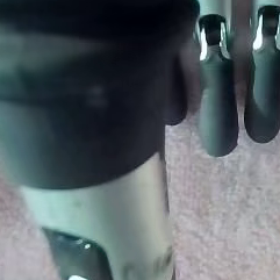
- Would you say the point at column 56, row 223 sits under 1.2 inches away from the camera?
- No
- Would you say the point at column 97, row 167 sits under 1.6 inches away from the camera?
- No
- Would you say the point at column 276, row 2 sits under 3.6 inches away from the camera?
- No
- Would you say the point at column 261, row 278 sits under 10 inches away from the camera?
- Yes
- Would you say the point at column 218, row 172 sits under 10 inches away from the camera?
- Yes
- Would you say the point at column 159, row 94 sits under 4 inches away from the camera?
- Yes
